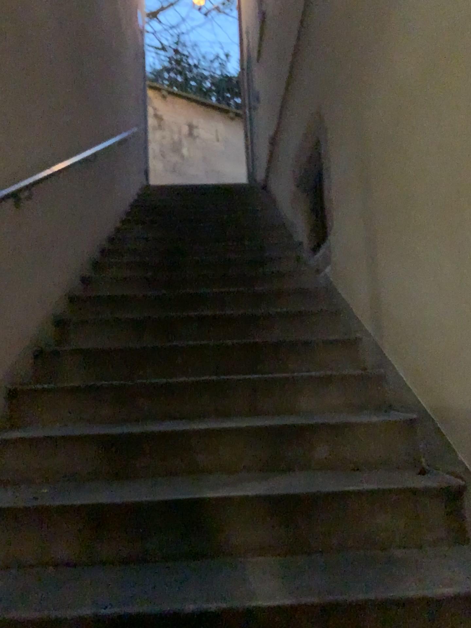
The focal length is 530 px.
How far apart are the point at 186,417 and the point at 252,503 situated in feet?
2.02

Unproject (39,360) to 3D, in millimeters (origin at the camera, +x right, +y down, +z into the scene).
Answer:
(-954, 261, 2572)

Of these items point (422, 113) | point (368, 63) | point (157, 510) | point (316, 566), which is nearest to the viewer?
point (316, 566)

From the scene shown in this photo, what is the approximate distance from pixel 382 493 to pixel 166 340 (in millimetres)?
1459

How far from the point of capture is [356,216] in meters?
2.63

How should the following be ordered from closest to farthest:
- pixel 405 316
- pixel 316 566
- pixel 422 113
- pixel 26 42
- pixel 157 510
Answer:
1. pixel 316 566
2. pixel 157 510
3. pixel 422 113
4. pixel 405 316
5. pixel 26 42

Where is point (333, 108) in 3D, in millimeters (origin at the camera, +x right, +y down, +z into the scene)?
(547, -1099, 2902)

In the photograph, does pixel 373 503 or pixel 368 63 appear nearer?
pixel 373 503

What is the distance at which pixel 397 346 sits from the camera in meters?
2.04

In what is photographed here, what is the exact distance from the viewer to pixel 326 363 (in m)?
2.54

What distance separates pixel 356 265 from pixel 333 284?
465 millimetres

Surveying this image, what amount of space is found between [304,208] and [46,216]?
2.18m

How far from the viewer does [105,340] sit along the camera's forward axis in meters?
2.74

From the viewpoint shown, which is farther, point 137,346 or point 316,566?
point 137,346

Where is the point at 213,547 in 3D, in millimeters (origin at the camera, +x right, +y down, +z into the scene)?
(-62, 702, 1540)

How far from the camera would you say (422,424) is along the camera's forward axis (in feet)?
6.32

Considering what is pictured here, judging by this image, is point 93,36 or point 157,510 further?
point 93,36

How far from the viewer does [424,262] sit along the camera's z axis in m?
1.84

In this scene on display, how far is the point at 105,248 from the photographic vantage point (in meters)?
4.34

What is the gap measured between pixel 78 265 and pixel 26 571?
235 centimetres

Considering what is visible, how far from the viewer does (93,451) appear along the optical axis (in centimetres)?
195

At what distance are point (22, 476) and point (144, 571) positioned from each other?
0.61 meters

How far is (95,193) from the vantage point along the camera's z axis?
13.4 ft
